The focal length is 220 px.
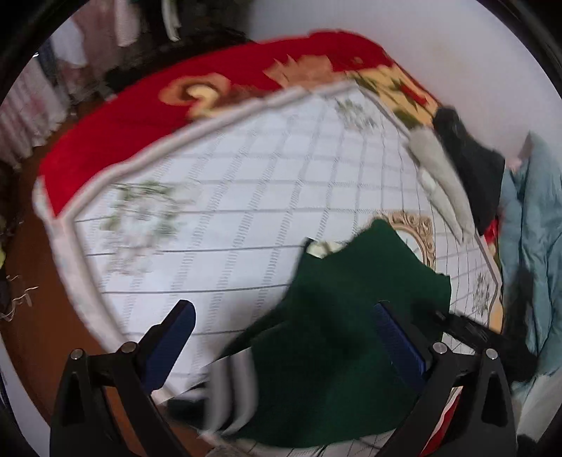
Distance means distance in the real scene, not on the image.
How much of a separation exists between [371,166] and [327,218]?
5.99 inches

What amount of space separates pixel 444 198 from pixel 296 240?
325 mm

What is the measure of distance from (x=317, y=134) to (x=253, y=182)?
0.520 feet

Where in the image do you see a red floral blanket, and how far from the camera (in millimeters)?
[140, 116], 335 millimeters

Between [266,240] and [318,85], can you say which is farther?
[318,85]

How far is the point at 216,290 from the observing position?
25.1 cm

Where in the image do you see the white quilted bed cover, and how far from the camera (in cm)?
(245, 196), 29.7 cm

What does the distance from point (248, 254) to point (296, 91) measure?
358mm

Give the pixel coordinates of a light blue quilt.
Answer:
(527, 229)

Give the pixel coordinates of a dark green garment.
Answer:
(351, 309)

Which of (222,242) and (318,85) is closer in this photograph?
(222,242)

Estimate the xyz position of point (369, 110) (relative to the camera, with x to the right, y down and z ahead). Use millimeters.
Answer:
(213, -299, 429)

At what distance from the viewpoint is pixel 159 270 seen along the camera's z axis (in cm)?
24.5

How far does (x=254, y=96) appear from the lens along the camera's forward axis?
366 millimetres

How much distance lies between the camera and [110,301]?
214mm

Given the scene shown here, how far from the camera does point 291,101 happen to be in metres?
0.377

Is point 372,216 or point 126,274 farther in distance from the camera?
point 372,216

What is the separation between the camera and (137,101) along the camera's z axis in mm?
345

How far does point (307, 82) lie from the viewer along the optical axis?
40.8 cm

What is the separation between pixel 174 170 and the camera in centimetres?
28.9

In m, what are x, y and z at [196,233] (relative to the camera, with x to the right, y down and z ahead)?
(-0.110, -0.003, 0.268)
